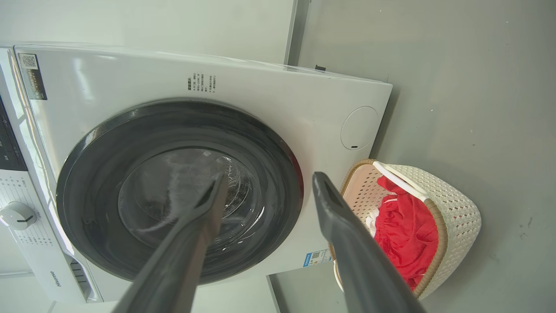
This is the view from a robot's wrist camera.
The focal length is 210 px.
basket pixel = (456,204)
